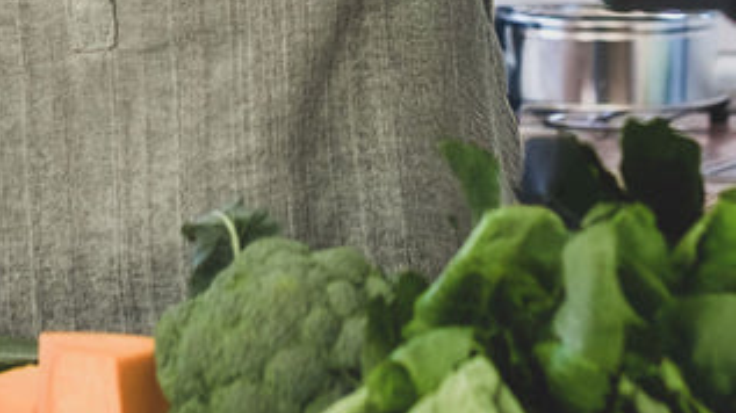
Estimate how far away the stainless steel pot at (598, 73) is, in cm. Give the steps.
Opposite edges: (504, 58), (720, 60)
Real size ≈ 19.0 cm
Size in the image = √((720 - 504)² + (60 - 58)²) = 216 px
Focal length ≈ 3710 px
Distance from the camera = focal length × real size / size in the image = 3710 × 19.0 / 216 = 326.3 cm
